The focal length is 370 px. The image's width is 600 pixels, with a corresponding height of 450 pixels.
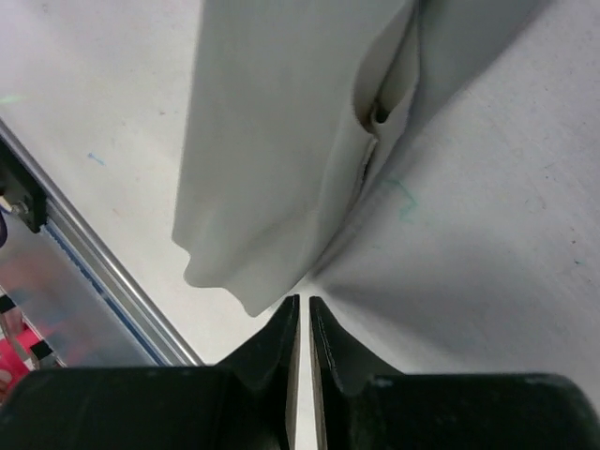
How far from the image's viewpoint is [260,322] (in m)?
0.202

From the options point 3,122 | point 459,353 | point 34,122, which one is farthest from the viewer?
point 3,122

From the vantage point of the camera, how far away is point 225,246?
0.580 feet

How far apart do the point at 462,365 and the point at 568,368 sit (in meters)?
0.033

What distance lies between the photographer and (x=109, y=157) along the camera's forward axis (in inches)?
8.49

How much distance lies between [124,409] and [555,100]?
0.321ft

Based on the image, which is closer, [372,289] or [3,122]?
[372,289]

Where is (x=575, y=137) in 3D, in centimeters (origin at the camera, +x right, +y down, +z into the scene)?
(6.1, -2.1, 8.2)

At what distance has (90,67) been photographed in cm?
18.2

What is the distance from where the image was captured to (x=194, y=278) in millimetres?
201

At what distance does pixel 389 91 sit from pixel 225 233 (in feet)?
0.344

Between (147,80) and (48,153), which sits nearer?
(147,80)

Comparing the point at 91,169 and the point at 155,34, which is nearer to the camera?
the point at 155,34

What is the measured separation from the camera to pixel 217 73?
0.135 metres

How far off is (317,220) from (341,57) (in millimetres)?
54

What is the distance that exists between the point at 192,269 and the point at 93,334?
306 mm

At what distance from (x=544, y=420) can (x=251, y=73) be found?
0.407 ft

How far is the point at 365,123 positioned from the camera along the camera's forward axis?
0.102 metres

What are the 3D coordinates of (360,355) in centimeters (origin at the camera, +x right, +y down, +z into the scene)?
(1.2, 2.9, 8.6)

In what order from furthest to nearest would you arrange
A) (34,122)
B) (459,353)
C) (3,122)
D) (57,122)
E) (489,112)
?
(3,122) > (34,122) > (57,122) > (459,353) > (489,112)

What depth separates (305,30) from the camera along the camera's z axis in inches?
4.19

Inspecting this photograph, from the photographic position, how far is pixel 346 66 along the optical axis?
10.3cm

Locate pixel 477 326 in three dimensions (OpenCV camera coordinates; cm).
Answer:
(5.6, 3.2, 12.1)
